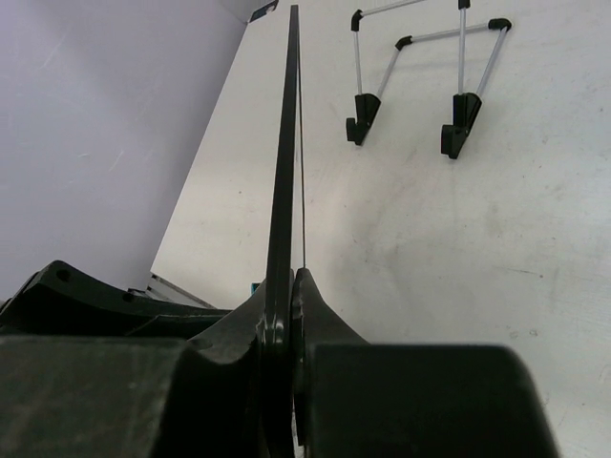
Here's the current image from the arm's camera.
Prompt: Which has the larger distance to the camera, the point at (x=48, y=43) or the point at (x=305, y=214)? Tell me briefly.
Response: The point at (x=48, y=43) lies farther out.

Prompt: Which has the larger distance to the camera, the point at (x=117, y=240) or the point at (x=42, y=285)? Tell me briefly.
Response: The point at (x=117, y=240) lies farther out.

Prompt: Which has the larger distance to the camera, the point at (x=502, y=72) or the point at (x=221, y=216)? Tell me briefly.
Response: The point at (x=221, y=216) lies farther out.

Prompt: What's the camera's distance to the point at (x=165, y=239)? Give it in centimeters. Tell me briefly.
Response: Depth: 86.1 cm.

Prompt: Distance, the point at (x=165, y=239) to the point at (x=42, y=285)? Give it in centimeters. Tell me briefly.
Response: Roughly 71.7 cm.

